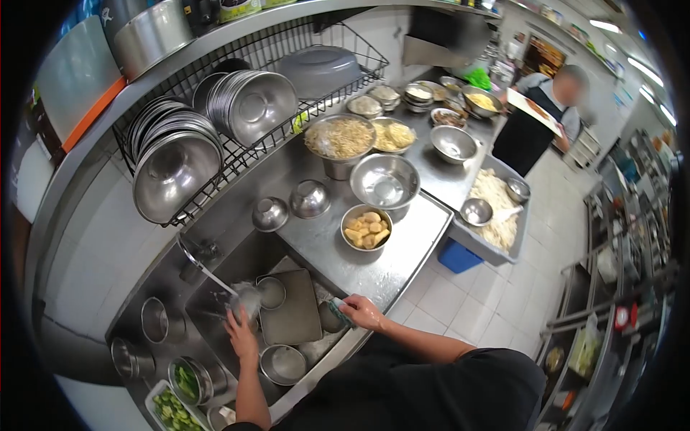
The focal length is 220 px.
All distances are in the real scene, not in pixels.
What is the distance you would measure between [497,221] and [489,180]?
0.912 feet

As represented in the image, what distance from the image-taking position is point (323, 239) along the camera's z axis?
79.0 cm

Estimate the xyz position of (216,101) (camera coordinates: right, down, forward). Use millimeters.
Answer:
(-252, -203, 331)

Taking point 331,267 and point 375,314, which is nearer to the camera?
point 375,314

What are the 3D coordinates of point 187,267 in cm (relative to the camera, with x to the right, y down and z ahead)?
(-62.4, 22.9, 66.7)

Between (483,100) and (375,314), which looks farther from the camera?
(483,100)

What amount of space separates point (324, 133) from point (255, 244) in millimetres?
564

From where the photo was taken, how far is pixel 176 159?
30.8 cm

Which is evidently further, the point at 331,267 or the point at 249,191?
the point at 249,191

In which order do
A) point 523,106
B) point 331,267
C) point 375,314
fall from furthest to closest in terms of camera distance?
point 523,106
point 331,267
point 375,314

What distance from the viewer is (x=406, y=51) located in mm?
1110

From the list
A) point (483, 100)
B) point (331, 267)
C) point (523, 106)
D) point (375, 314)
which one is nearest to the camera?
point (375, 314)

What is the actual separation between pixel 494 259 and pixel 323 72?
1.01 metres

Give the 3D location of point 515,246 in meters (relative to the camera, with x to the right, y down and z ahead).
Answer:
(0.835, 0.193, 0.858)

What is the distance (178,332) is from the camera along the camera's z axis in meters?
0.55

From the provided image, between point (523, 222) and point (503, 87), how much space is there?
1506mm

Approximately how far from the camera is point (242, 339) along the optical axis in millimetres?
503

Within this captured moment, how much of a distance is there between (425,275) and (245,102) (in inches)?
62.60

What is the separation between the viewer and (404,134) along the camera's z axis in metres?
0.87

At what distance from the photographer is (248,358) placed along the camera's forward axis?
1.564 feet

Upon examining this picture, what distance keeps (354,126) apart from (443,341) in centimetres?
75.6

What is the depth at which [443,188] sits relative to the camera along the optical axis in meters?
0.89

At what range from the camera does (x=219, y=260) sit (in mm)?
722
